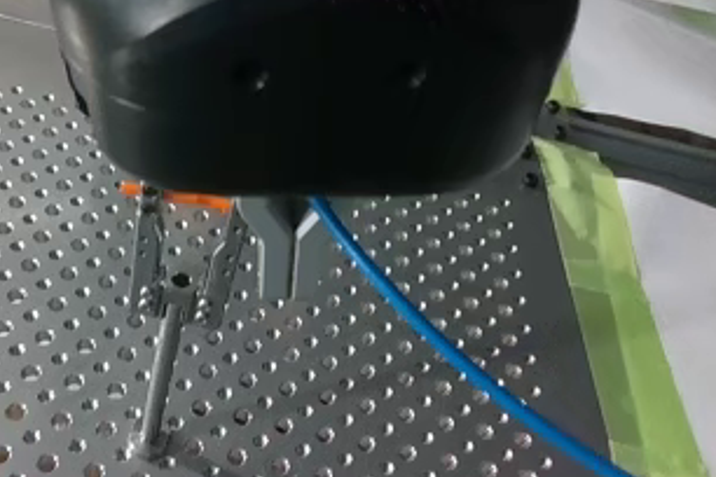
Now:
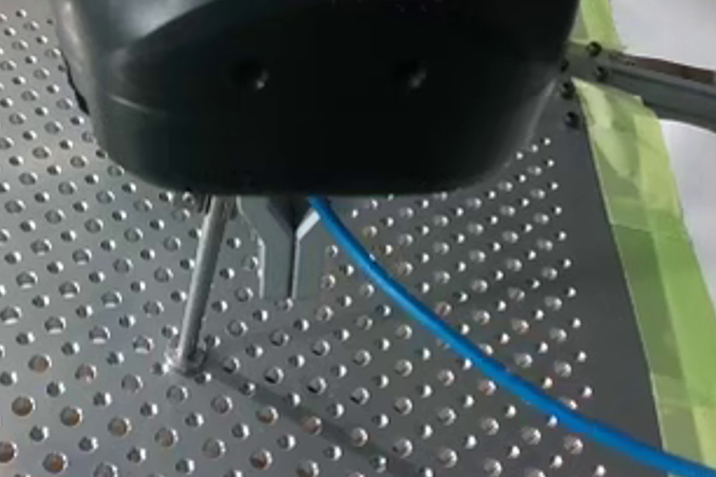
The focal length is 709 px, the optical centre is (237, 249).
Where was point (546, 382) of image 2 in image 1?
[507, 454]
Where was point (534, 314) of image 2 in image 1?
[495, 383]
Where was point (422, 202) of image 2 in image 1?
[384, 269]
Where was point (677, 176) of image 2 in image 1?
[634, 236]
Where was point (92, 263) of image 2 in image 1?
[55, 343]
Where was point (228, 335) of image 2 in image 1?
[192, 415]
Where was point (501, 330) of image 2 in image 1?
[463, 401]
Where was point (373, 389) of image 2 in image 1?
[337, 468]
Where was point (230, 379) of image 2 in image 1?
[194, 463]
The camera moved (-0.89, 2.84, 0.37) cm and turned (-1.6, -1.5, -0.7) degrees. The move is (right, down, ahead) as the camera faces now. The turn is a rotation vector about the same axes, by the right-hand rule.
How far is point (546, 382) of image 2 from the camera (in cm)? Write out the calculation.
Same point in image 1: (507, 454)
Lens distortion: small
Without the rotation = (507, 454) rotated by (1.6, 1.5, 0.7) degrees = (524, 438)
Parallax in y = 438 - 382 = 56 px
Pixels from centre = 438 - 249 = 189 px
Depth = (focal length * move down - pixels from centre * move ahead) / parallax = (709 * 2.84 - 189 * 0.37) / 56 = (2013.56 - 69.93) / 56 = 1943.63 / 56 = 34.7 cm
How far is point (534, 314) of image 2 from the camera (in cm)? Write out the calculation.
Same point in image 1: (495, 383)
Lens distortion: small
Without the rotation = (495, 383) rotated by (1.6, 1.5, 0.7) degrees = (513, 367)
Parallax in y = 367 - 314 = 53 px
Pixels from centre = 367 - 249 = 118 px
Depth = (focal length * move down - pixels from centre * move ahead) / parallax = (709 * 2.84 - 118 * 0.37) / 53 = (2013.56 - 43.66) / 53 = 1969.9 / 53 = 37.2 cm
